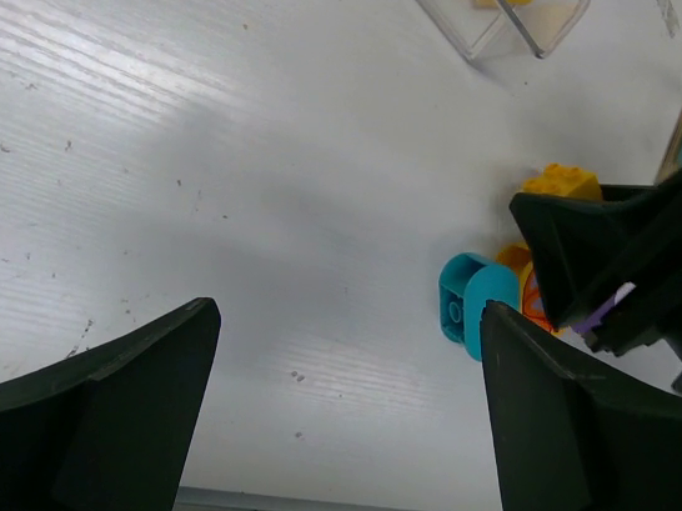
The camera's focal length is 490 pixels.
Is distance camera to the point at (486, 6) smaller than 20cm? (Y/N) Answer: N
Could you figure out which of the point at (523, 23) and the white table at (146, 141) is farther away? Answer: point at (523, 23)
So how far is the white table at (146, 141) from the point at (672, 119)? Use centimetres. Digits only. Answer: 34.7
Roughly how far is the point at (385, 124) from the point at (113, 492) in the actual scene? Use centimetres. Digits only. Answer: 22.9
